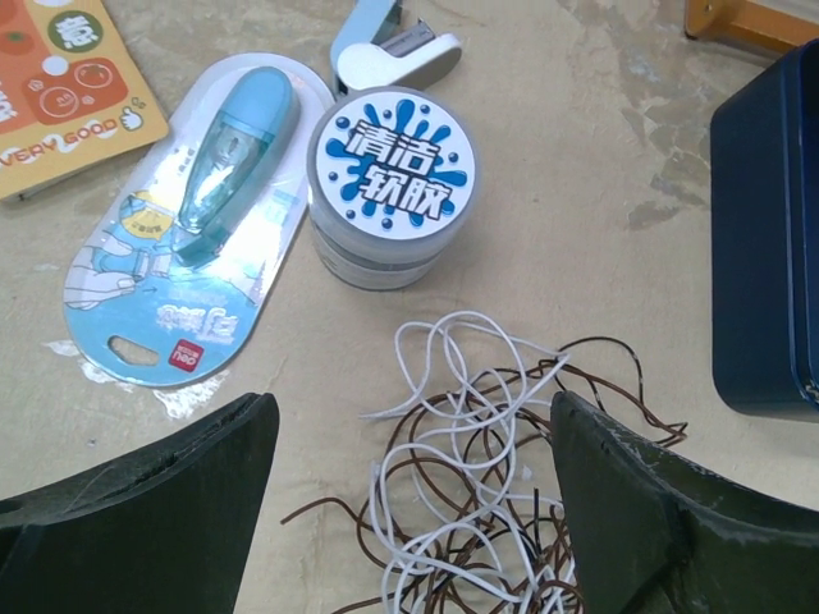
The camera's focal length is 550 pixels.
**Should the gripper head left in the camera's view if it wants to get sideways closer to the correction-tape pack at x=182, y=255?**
yes

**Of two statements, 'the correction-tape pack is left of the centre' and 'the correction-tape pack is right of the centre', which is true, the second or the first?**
the first

